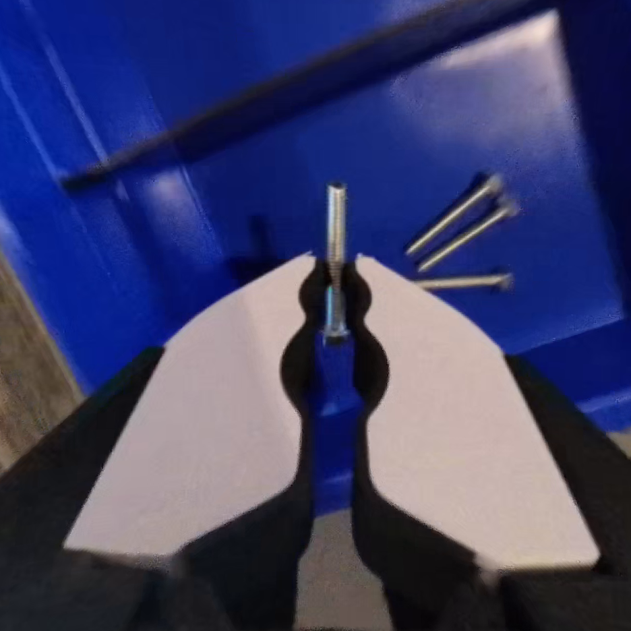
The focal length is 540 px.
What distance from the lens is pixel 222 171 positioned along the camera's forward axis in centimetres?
22.5

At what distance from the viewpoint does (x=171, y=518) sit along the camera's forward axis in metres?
0.068

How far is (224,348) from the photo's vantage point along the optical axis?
0.096m

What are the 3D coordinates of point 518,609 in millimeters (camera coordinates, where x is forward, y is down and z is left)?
(60, 32, -23)

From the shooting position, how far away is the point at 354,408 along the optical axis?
252mm

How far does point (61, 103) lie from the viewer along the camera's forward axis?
6.58 inches

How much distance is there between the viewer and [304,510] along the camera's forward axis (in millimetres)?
75

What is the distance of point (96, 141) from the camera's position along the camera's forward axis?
0.178m

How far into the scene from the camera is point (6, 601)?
0.198 feet

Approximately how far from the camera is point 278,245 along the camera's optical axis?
234 millimetres
